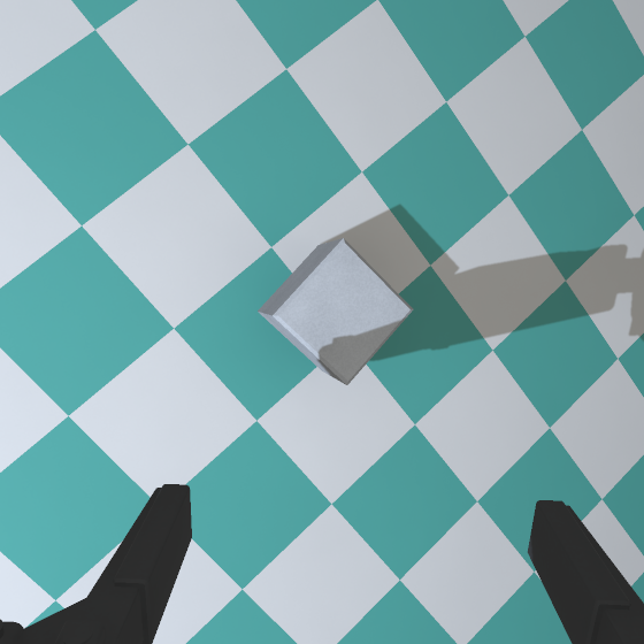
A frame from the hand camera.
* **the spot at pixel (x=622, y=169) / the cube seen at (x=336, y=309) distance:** 6.9 in
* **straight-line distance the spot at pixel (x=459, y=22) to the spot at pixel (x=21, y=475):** 10.2 in
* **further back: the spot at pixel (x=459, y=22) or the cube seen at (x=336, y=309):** the spot at pixel (x=459, y=22)
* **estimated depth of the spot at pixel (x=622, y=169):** 10.4 in
